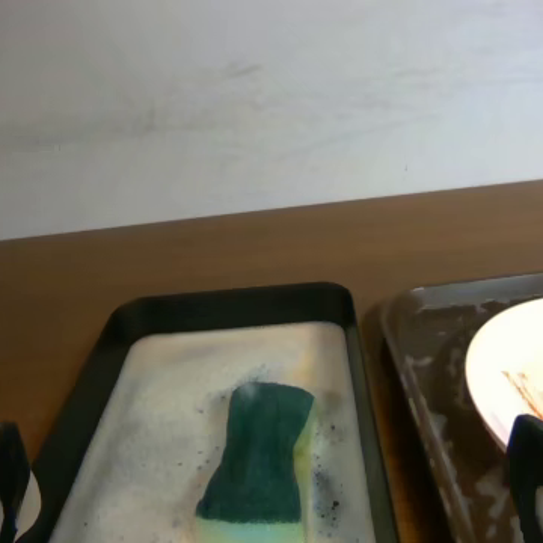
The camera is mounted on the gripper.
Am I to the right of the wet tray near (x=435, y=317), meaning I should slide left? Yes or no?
No
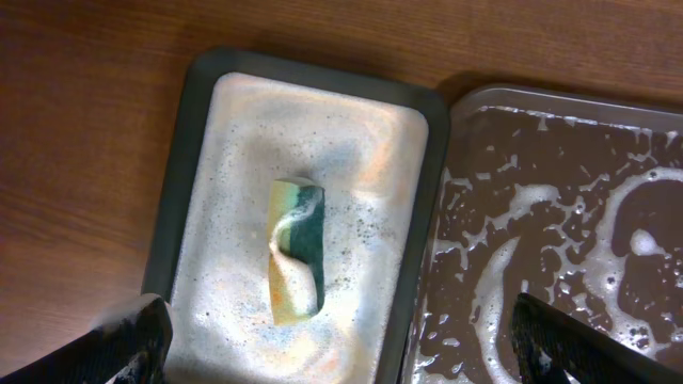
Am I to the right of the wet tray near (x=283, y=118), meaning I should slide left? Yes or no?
Yes
